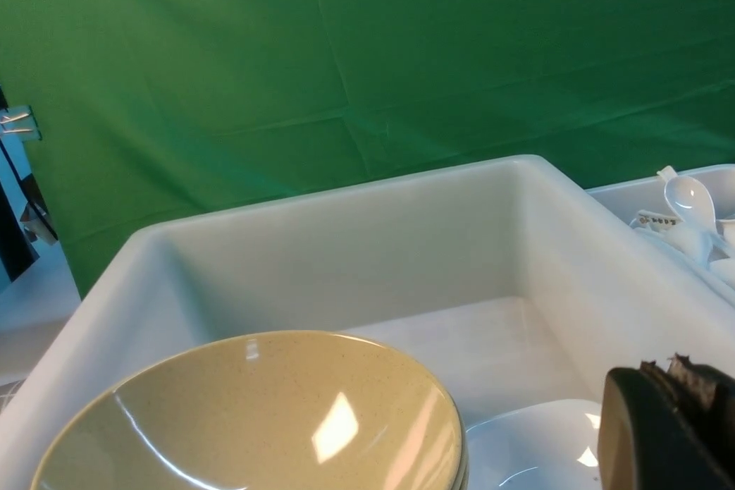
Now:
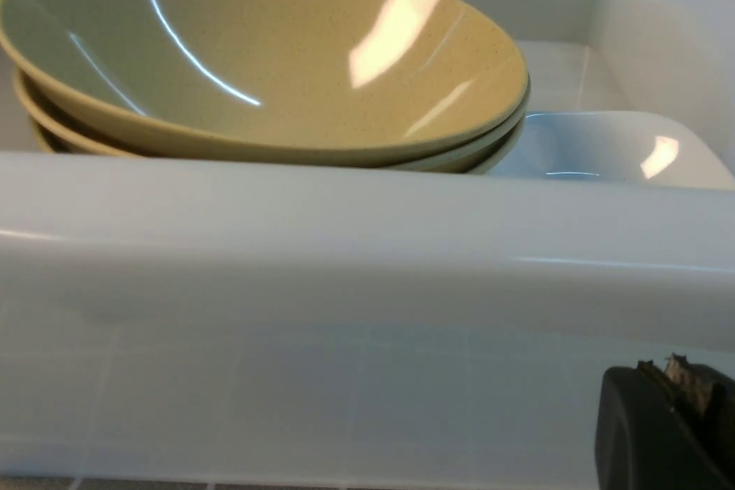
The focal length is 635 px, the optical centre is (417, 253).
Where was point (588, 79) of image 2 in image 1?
[527, 333]
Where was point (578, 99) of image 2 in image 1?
[522, 359]
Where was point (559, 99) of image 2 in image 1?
[505, 365]
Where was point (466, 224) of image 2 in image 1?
out of view
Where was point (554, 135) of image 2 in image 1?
[502, 439]
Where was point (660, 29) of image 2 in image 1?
[569, 294]
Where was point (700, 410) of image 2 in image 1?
on the gripper
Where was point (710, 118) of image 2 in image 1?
hidden
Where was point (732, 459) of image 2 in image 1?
on the gripper
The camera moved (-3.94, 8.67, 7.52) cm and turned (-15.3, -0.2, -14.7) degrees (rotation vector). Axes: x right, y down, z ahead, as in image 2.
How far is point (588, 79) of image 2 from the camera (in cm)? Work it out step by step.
Same point in image 1: (527, 333)
Lens distortion: small
With the camera's turn undone = (527, 333) rotated by (15.3, 0.2, 14.7) degrees = (527, 190)
Shift in y = 190 - 79 = 111 px
Pixels from centre = 190 - 253 = -63 px
Depth = (focal length * move down - pixels from centre * move ahead) / shift = (635 * 8.67 - (-63) * 7.52) / 111 = (5505.45 - (-473.76)) / 111 = 5979.21 / 111 = 53.9 cm
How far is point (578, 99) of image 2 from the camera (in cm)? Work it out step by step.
Same point in image 1: (522, 359)
Lens distortion: small
With the camera's turn undone = (522, 359) rotated by (15.3, 0.2, 14.7) degrees = (514, 213)
Shift in y = 213 - 99 = 114 px
Pixels from centre = 213 - 253 = -40 px
Depth = (focal length * move down - pixels from centre * move ahead) / shift = (635 * 8.67 - (-40) * 7.52) / 114 = (5505.45 - (-300.8)) / 114 = 5806.25 / 114 = 50.9 cm
